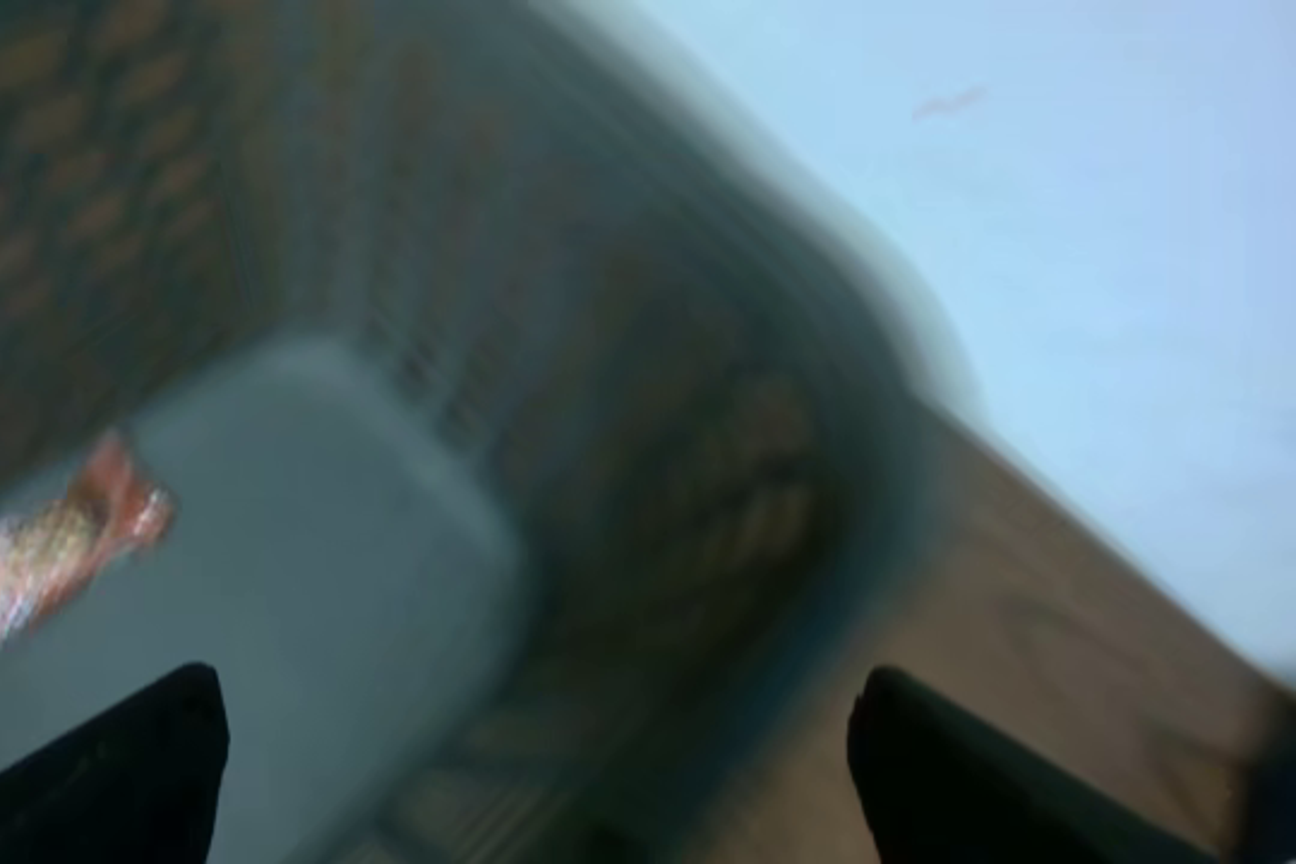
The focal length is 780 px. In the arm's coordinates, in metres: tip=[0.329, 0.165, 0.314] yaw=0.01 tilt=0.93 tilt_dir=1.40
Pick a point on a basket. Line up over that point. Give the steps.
Basket: at (121, 200)
Where the gripper would land: (376, 779)
Gap right in the picture: about -0.124 m
Gap up in the picture: about 0.196 m
Picture right, in the arm's axes = (cos(yaw), sin(yaw)) = (cos(0.01), sin(0.01)) = (1.000, 0.010)
Picture up, in the arm's axes = (-sin(yaw), cos(yaw)) = (-0.010, 1.000)
Move = gap right * picture right + gap up * picture up = -0.124 * (1.000, 0.010) + 0.196 * (-0.010, 1.000) = (-0.126, 0.195) m
Goal = tip + move = (0.329, 0.165) + (-0.126, 0.195) = (0.203, 0.360) m
Distance to move = sqrt((-0.126)^2 + 0.195^2) = 0.232 m
Lined up before the move (within 0.02 m)? 0.232 >= 0.02, so no
